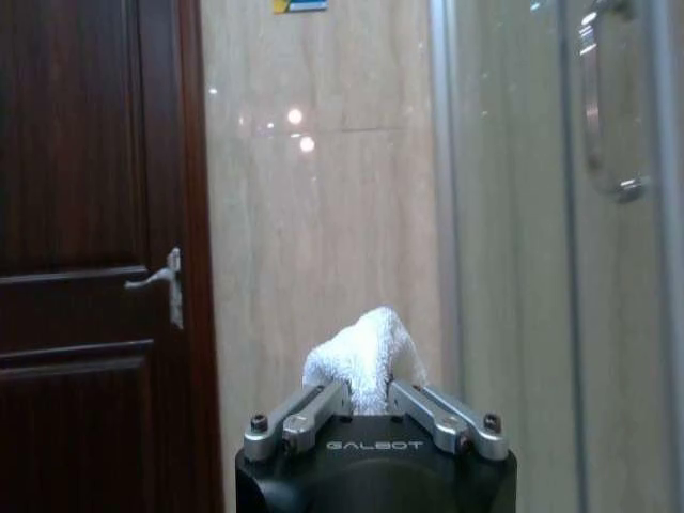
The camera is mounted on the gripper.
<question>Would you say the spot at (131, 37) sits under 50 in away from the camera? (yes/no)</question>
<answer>Yes</answer>
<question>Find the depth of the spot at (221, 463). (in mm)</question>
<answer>753 mm</answer>
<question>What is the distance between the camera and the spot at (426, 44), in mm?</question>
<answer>781 mm</answer>
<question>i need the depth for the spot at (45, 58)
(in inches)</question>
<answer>33.2 in</answer>
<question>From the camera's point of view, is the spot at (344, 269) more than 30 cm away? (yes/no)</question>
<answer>Yes</answer>
